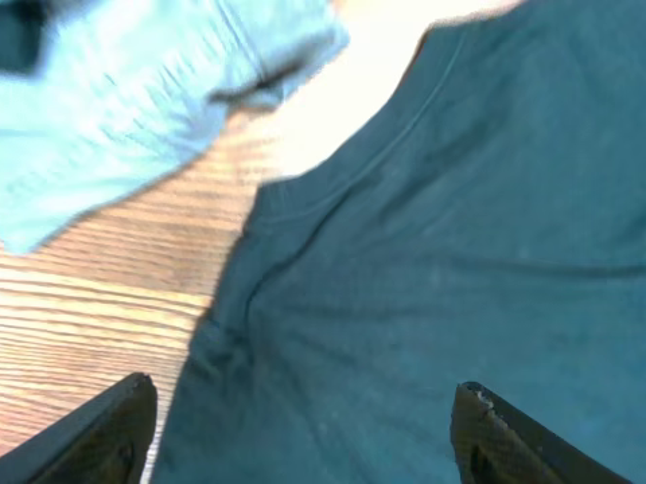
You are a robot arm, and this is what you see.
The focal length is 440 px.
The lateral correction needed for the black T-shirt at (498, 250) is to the right.
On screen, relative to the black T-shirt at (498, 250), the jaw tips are lower.
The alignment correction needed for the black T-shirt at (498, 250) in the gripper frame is 0.119 m right and 0.051 m down.
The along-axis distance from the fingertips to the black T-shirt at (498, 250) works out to 0.170 m.
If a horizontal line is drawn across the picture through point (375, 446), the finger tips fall above it.
